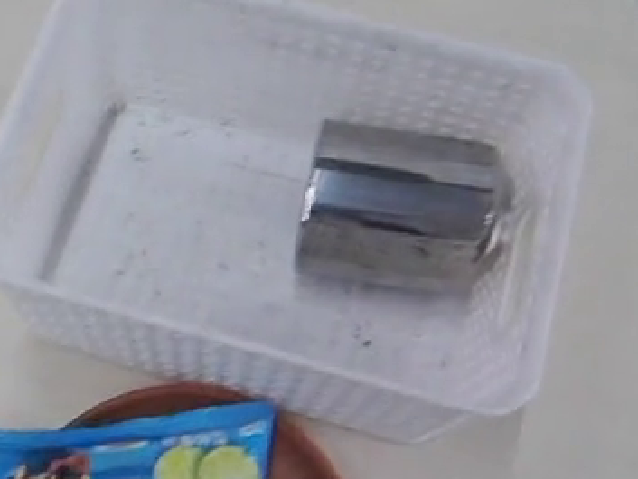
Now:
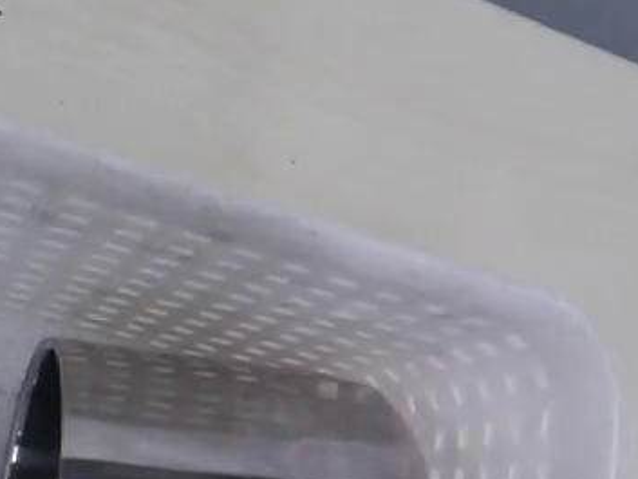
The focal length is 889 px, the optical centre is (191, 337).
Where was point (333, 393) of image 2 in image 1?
[457, 145]
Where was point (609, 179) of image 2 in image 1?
out of view
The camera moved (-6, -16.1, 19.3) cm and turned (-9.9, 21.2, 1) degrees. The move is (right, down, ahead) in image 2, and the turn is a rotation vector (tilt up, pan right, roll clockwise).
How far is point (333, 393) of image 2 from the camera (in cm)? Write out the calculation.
Same point in image 1: (457, 145)
Lens distortion: small
Corrected for the turn = (457, 145) rotated by (9.9, -21.2, -1) degrees = (120, -16)
Shift in y = -16 − 393 = -409 px
Pixels from centre = -16 − 337 = -353 px
Depth = (focal length × move down − pixels from centre × move ahead) ÷ shift = (889 × (-16.1) − (-353) × 19.3) ÷ (-409) = (-14312.9 − (-6812.9)) ÷ (-409) = -7500 ÷ (-409) = 18.3 cm
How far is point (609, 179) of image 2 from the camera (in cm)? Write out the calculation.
Same point in image 1: out of view, so can't triangulate
Depth by eye ≈ 29.4 cm
